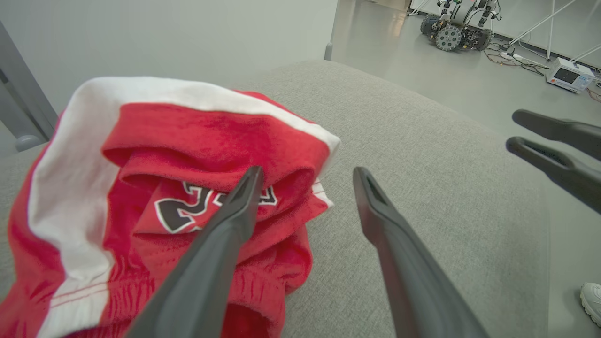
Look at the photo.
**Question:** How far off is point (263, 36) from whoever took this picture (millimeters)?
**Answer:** 724 millimeters

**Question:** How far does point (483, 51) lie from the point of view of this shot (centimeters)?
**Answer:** 227.2 centimeters

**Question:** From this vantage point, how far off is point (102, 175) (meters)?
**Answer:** 0.105 meters

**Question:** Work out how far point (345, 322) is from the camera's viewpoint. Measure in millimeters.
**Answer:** 144 millimeters

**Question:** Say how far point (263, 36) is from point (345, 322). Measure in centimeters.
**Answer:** 78.2 centimeters

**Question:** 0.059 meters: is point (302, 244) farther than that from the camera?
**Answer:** Yes

